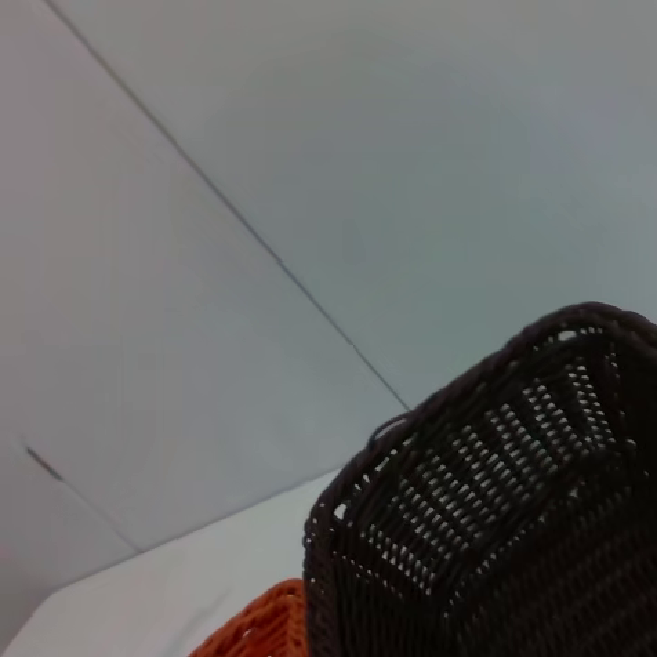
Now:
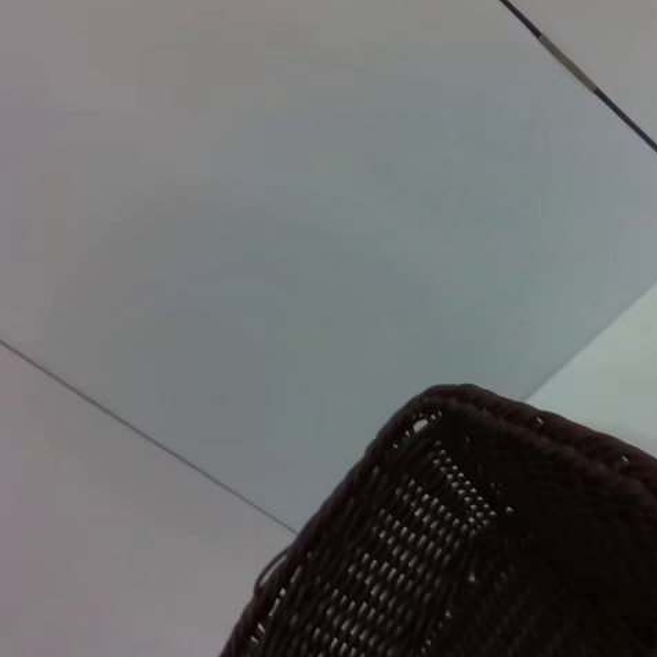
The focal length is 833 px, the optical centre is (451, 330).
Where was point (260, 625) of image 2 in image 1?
[365, 477]
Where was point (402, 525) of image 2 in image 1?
[521, 424]
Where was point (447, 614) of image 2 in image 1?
[541, 519]
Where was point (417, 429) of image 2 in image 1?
[563, 339]
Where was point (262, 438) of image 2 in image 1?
[383, 289]
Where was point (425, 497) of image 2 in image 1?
[550, 405]
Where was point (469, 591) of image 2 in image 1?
[568, 504]
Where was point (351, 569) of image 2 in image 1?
[462, 450]
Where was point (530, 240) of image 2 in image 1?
out of view
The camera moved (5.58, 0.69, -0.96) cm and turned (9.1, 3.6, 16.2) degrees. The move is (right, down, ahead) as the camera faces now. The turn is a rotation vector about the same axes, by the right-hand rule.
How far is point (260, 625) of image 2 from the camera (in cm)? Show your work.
In image 1: (365, 477)
Lens distortion: small
With the camera's turn undone = (365, 477) rotated by (-9.1, -3.6, -16.2) degrees = (373, 646)
Disparity in x = 373 - 260 = 113 px
Pixels from centre = 373 - 451 = -78 px
Depth = (focal length * move right - pixels from centre * move ahead) / disparity = (833 * 5.58 - (-78) * (-0.96)) / 113 = (4648.14 - 74.88) / 113 = 4573.26 / 113 = 40.5 cm
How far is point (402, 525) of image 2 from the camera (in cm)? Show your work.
In image 1: (521, 424)
Lens distortion: small
With the camera's turn undone = (521, 424) rotated by (-9.1, -3.6, -16.2) degrees = (513, 542)
Disparity in x = 513 - 402 = 111 px
Pixels from centre = 513 - 451 = 62 px
Depth = (focal length * move right - pixels from centre * move ahead) / disparity = (833 * 5.58 - 62 * (-0.96)) / 111 = (4648.14 - (-59.52)) / 111 = 4707.66 / 111 = 42.4 cm
